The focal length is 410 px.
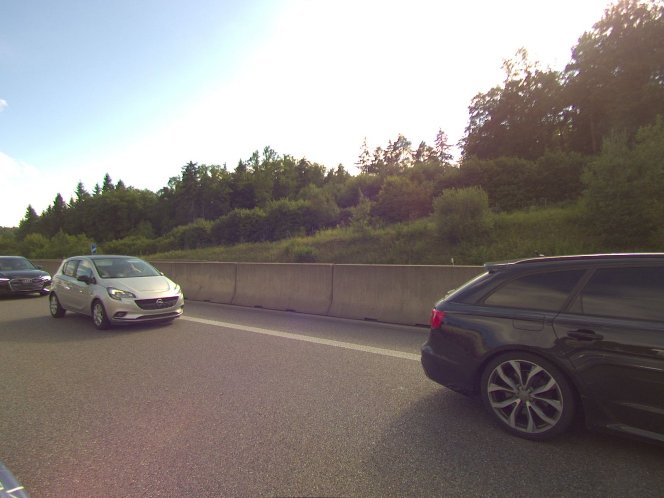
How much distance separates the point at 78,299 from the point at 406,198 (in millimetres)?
37175

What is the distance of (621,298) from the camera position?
354 cm

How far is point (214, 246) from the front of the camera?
5603 cm

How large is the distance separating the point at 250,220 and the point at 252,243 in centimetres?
301

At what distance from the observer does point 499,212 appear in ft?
121

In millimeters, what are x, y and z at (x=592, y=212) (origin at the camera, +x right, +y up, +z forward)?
(15558, 2129, 25671)

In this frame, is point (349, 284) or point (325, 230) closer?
point (349, 284)

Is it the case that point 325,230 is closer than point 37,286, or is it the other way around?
point 37,286

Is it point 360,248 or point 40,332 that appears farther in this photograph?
point 360,248

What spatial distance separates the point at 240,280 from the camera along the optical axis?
11.6 meters

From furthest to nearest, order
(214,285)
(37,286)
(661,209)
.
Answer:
(661,209) > (37,286) > (214,285)

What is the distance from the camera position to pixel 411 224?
40080mm

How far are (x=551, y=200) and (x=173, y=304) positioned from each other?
116 ft

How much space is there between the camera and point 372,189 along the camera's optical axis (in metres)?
68.3

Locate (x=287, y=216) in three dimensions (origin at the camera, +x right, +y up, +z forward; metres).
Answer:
(-5.66, 4.02, 52.16)

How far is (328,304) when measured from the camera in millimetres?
9588

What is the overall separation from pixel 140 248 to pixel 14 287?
210 feet

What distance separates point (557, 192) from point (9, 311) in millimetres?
37322

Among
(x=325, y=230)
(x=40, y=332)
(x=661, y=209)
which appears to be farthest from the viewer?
(x=325, y=230)

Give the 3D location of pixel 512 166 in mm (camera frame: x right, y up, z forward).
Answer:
(16530, 7390, 39025)

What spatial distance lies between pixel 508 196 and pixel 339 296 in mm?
31802

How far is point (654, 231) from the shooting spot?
24.4m

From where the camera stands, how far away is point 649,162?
25441mm
